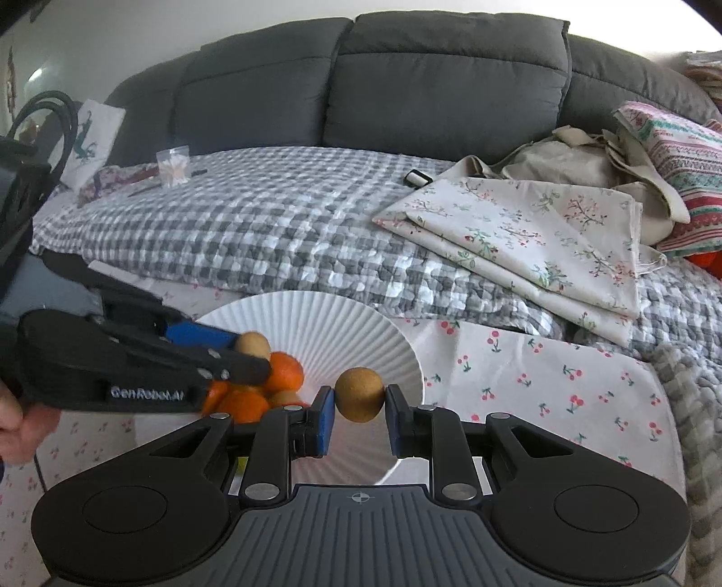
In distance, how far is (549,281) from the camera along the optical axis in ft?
0.970

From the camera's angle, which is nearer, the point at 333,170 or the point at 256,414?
the point at 256,414

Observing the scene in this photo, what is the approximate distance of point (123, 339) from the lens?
11.2cm

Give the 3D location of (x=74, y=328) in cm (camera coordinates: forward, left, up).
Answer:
(9.8, 11.5, -0.6)

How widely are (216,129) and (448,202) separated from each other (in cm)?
80.6

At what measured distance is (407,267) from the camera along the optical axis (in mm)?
333

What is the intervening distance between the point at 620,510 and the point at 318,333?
259 mm

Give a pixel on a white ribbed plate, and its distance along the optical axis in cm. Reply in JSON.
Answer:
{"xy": [325, 325], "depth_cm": 28.7}

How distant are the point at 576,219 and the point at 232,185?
519mm

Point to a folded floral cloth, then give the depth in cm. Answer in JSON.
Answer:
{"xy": [533, 239], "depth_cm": 35.1}

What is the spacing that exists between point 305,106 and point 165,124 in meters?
0.560

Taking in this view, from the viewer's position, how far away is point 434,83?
2.021 ft

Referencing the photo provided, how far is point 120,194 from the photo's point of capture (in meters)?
0.646

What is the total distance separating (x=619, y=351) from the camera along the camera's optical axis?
252mm

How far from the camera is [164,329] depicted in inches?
7.00

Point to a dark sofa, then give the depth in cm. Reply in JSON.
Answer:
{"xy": [406, 81], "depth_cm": 64.0}

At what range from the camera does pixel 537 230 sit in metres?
0.368

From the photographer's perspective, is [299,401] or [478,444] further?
[299,401]

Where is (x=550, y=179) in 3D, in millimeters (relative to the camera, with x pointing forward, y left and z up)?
(424, -286, 201)

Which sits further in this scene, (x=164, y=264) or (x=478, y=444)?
(x=164, y=264)
